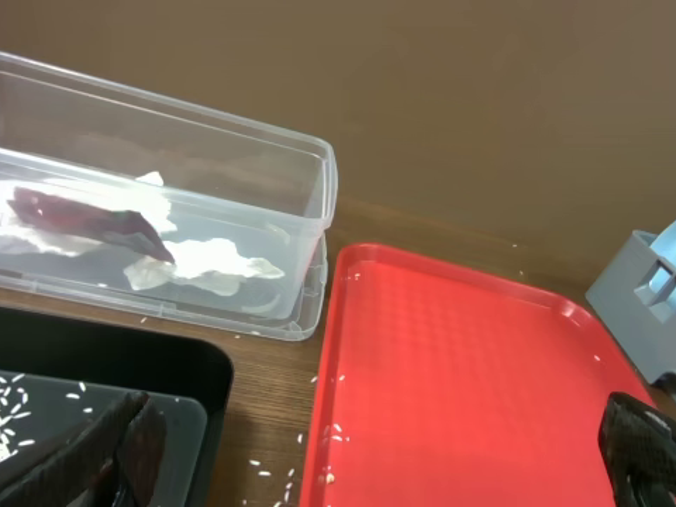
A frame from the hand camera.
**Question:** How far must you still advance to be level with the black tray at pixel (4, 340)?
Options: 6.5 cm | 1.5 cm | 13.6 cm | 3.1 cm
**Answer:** 13.6 cm

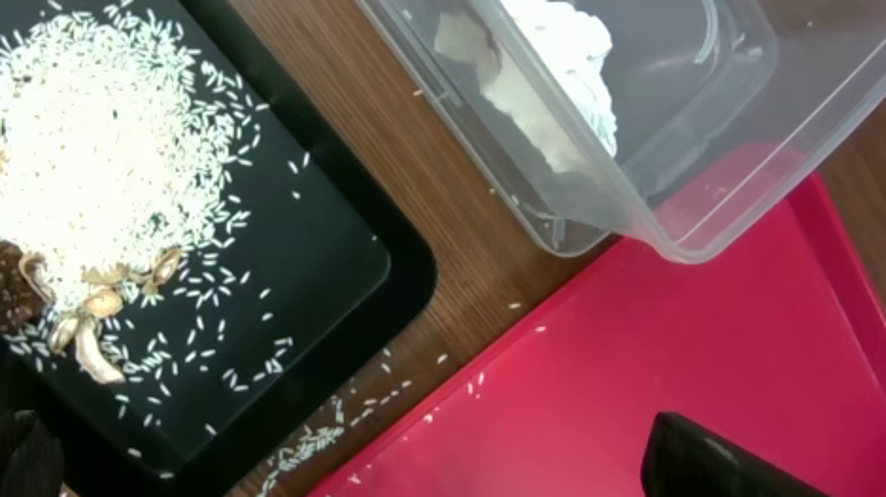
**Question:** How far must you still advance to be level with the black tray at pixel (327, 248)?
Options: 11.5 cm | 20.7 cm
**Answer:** 20.7 cm

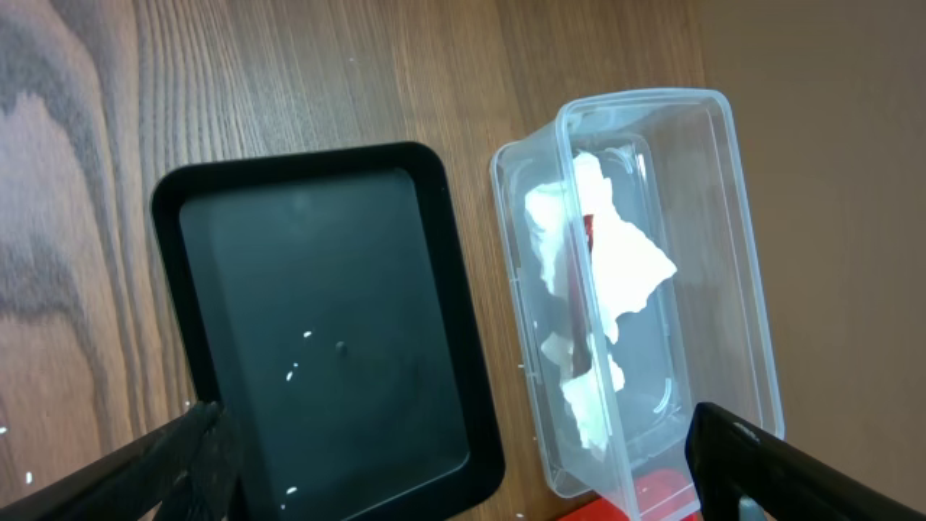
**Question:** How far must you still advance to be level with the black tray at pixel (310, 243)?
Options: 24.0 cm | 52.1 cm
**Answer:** 24.0 cm

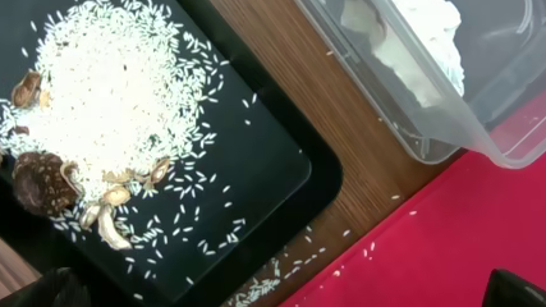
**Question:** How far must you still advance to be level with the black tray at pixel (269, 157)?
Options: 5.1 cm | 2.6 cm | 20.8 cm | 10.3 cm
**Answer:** 20.8 cm

